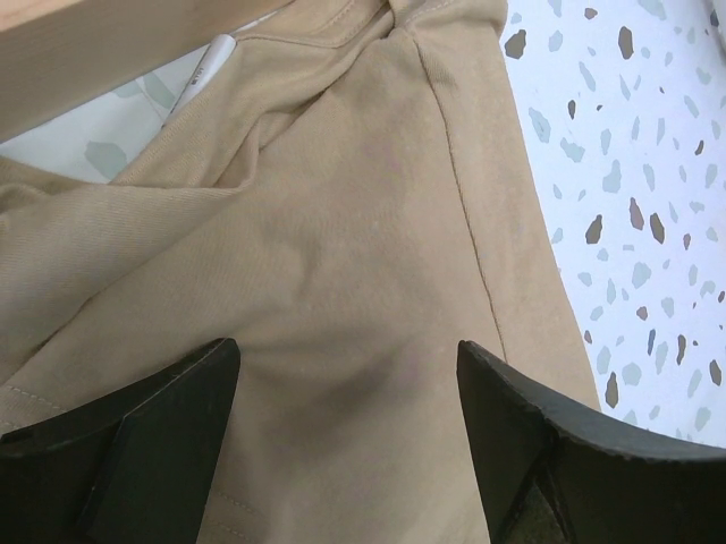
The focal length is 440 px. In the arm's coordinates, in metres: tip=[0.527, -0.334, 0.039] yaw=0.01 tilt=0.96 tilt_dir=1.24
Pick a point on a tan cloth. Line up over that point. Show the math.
Tan cloth: pixel (334, 214)
Spot straight below the gripper: (327, 343)
Offset right in the picture ≈ 0.001 m
Offset up in the picture ≈ 0.047 m
Picture right, in the arm's axes = (cos(yaw), sin(yaw)) = (cos(0.01), sin(0.01)) = (1.000, 0.010)
Picture up, in the arm's axes = (-sin(yaw), cos(yaw)) = (-0.010, 1.000)
Move = offset right × picture right + offset up × picture up = 0.001 × (1.000, 0.010) + 0.047 × (-0.010, 1.000) = (0.001, 0.047) m
Goal = tip + move = (0.527, -0.334) + (0.001, 0.047) = (0.528, -0.287) m
Length of the move = √(0.001² + 0.047²) = 0.047 m
Already lined up (within 0.02 m)? 0.047 ≥ 0.02, so no
